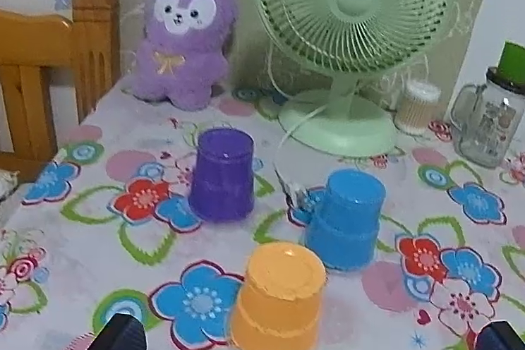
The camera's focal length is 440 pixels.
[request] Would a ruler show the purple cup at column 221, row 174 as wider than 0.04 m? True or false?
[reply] True
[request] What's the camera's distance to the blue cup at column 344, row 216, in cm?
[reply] 37.2 cm
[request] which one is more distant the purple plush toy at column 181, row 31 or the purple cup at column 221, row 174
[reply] The purple plush toy
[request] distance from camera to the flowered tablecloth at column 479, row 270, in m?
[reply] 0.438 m
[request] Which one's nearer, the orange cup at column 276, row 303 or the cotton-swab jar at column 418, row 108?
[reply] The orange cup
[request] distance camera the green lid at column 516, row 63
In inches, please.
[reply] 21.3 in
